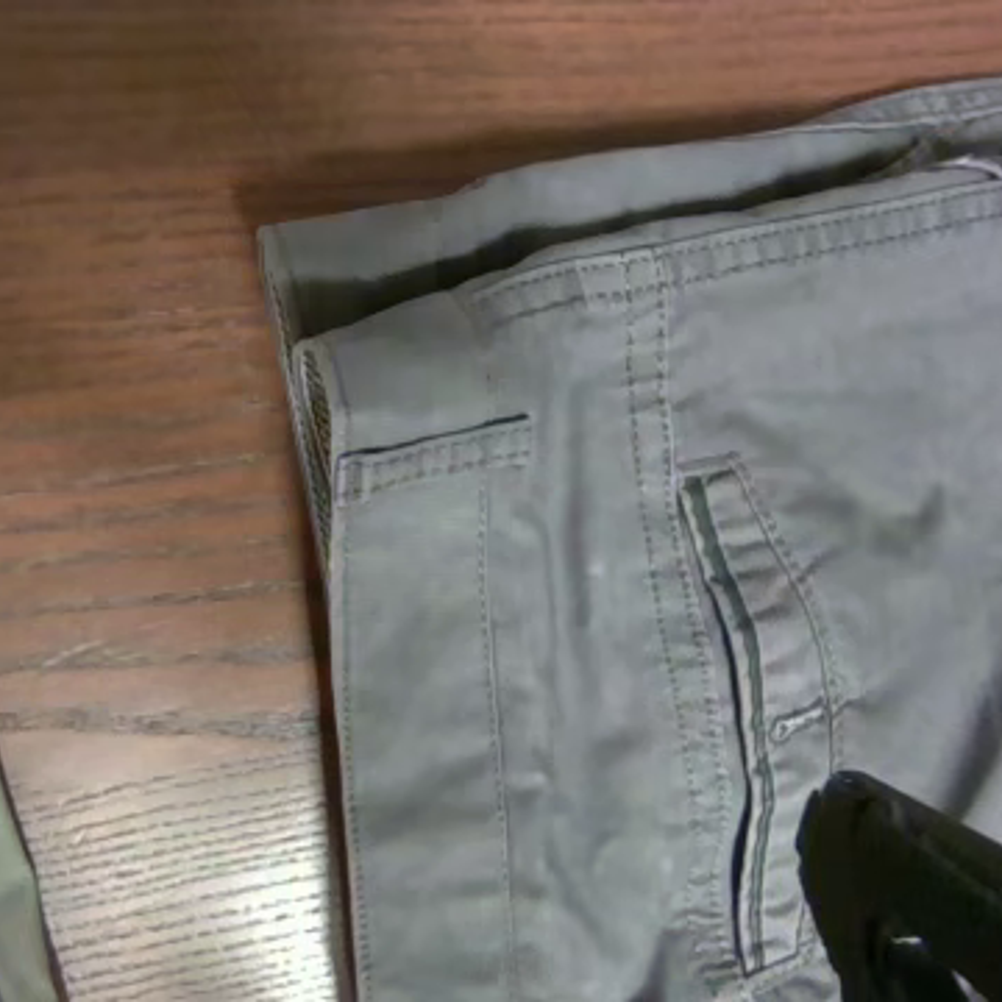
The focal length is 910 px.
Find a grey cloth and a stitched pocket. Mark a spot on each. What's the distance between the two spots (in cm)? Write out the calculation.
Grey cloth: pixel (780, 404), depth ≈ 22.5 cm
Stitched pocket: pixel (769, 627), depth ≈ 22.4 cm
Offset in the image plane ≈ 5.6 cm
Depth offset = 22.5 − 22.4 = 0.1 cm
Total distance = √(offset in the image plane² + depth offset²) = √(5.6² + 0.1²) = 5.6 cm
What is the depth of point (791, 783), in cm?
22.6
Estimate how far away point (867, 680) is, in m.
0.234
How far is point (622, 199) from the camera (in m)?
0.213
